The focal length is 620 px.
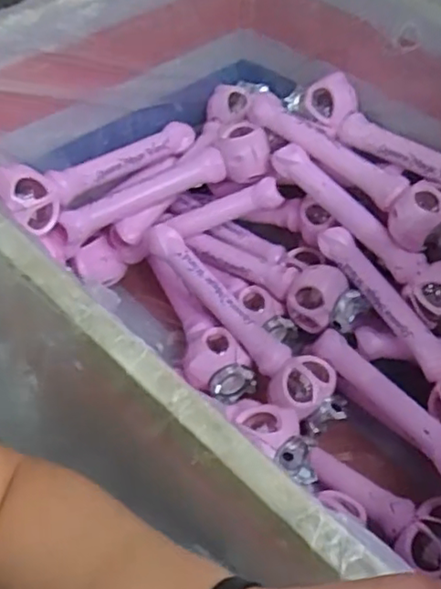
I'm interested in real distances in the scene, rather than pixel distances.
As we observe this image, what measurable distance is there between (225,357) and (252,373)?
42mm

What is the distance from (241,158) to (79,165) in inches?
8.84

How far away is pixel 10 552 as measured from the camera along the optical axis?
0.300 metres

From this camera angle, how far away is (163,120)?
970 mm

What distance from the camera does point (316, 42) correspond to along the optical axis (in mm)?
938

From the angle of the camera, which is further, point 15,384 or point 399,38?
point 399,38

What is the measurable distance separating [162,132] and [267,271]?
10.30 inches

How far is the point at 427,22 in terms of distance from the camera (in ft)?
2.584

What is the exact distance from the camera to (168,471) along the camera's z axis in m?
0.475

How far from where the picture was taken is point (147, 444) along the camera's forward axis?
1.561ft

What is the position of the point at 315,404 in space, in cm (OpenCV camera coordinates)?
(12.2, 14.1, 78.5)

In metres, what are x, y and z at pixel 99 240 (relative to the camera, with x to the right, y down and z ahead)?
(-0.176, -0.079, 0.919)

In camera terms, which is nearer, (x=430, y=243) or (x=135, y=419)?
(x=135, y=419)

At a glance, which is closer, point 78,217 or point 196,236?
point 78,217

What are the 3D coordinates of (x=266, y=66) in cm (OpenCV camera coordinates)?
(7.3, -35.8, 99.6)

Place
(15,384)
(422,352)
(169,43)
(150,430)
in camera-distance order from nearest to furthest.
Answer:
(150,430)
(15,384)
(422,352)
(169,43)

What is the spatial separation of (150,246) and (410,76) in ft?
1.387

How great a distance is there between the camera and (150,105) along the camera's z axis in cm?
93.8

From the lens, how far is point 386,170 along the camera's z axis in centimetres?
87.9

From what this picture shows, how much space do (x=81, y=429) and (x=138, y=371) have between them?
0.130m

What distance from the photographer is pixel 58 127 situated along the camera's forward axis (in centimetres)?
82.9

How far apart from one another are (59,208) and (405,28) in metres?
0.504

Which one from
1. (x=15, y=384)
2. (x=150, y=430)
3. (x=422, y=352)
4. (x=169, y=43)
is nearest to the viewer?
(x=150, y=430)
